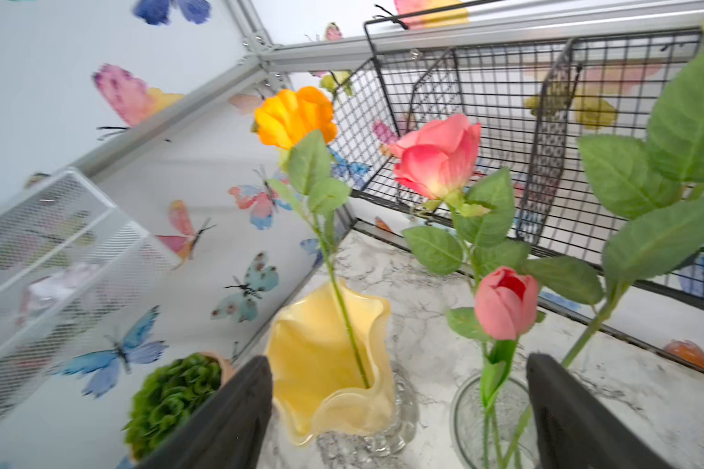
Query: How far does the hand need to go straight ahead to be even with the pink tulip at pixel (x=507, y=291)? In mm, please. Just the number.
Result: 78
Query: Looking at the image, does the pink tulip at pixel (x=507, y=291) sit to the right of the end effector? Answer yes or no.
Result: yes
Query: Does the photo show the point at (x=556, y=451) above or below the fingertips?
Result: below
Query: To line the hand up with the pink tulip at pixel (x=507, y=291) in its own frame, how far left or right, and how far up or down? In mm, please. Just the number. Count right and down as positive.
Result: [66, 37]
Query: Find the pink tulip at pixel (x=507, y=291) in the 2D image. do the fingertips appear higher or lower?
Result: lower
